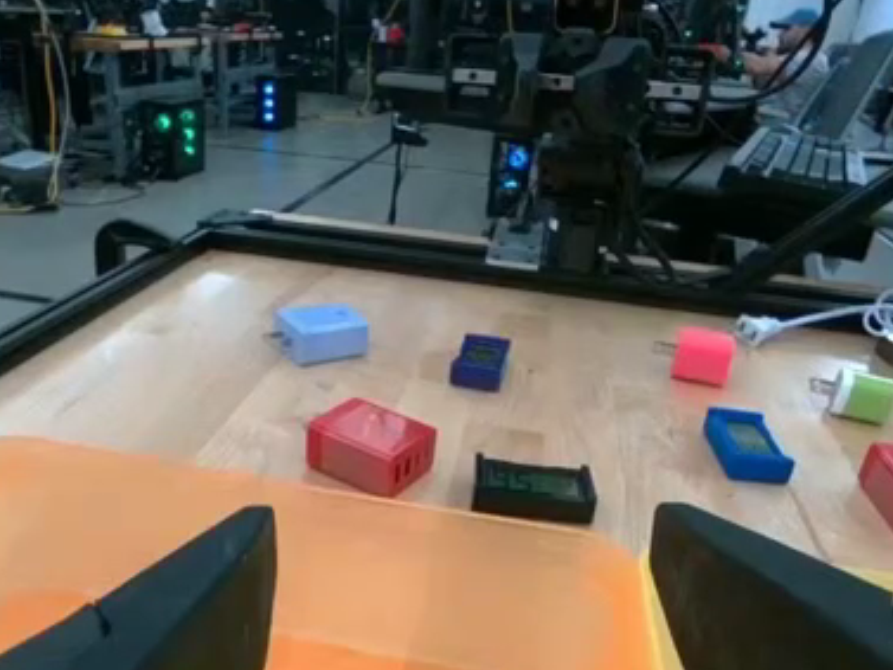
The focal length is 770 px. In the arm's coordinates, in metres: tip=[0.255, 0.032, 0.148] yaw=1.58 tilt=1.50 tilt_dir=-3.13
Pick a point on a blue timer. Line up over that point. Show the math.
Blue timer: at (747, 448)
Where the gripper would land: below the image
Offset right in the image: about 0.206 m
Offset up in the image: about 0.306 m
Image right, in the arm's axes = (cos(yaw), sin(yaw)) = (cos(1.58), sin(1.58)) = (-0.009, 1.000)
Image up, in the arm's axes = (-sin(yaw), cos(yaw)) = (-1.000, -0.009)
Move = offset right * image right + offset up * image up = 0.206 * (-0.009, 1.000) + 0.306 * (-1.000, -0.009) = (-0.308, 0.203) m
Goal = tip + move = (0.255, 0.032) + (-0.308, 0.203) = (-0.053, 0.235) m
Distance to move = sqrt((-0.308)^2 + 0.203^2) = 0.369 m
Lined up before the move (within 0.02 m)? 0.369 >= 0.02, so no
